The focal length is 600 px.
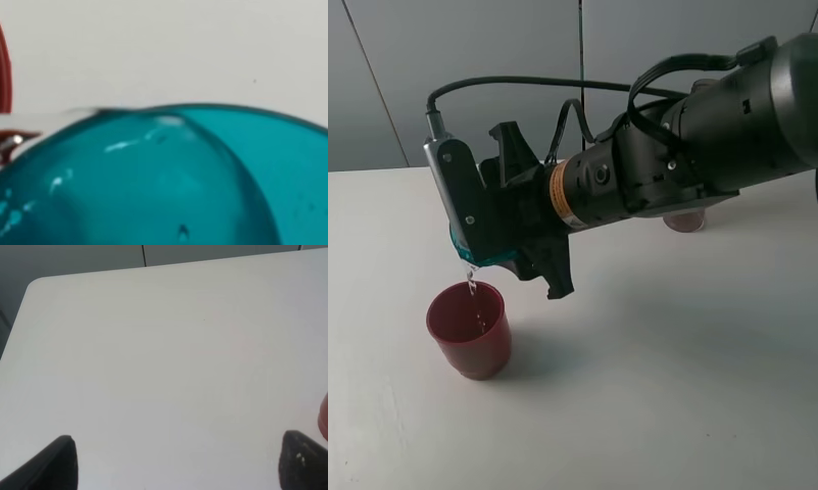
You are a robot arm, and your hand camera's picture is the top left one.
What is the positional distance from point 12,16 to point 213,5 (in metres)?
0.122

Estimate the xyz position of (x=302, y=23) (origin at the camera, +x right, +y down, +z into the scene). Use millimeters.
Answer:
(89, -63, 383)

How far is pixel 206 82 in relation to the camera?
1.045 ft

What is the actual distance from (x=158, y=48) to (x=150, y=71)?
0.042 feet

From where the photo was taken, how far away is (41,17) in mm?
252

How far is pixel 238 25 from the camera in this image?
33.9 centimetres

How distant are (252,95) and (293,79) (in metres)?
0.043

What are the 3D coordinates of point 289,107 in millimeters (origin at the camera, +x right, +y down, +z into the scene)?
(77, -9, 367)

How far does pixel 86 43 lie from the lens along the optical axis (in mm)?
266

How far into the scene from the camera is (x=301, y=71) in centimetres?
38.0

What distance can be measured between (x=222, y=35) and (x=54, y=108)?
0.117m

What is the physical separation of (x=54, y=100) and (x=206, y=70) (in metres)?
0.096

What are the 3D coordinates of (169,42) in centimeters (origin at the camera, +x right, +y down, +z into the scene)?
(0.3, -4.0, 30.2)

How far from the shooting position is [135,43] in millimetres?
286

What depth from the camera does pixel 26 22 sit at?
247 millimetres

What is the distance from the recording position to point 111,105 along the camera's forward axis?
274 millimetres

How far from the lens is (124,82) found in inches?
11.02
